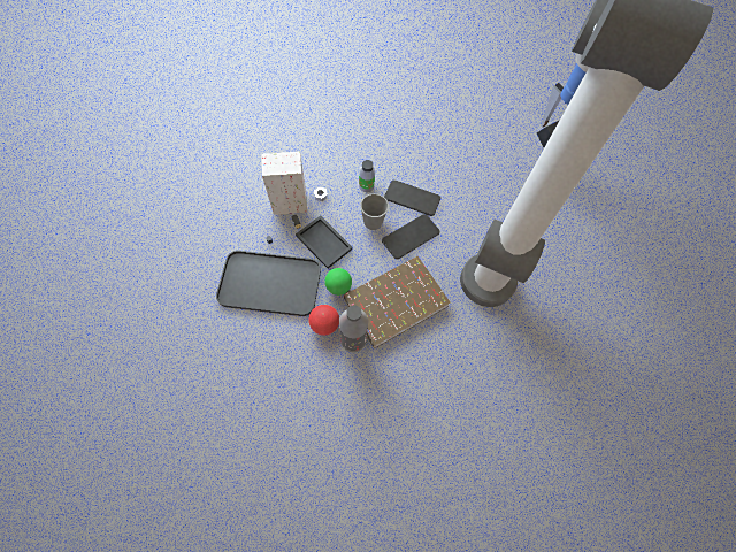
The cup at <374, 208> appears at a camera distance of 45.8 inches.
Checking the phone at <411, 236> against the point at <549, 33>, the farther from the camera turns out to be the point at <549, 33>.
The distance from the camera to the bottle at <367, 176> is 45.4 inches.
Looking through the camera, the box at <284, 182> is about 41.4 inches away.
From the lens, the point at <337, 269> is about 41.3 inches away.
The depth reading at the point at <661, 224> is 47.5 inches.
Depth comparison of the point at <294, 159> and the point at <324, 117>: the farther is the point at <324, 117>.
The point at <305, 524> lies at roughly 34.6 inches from the camera.
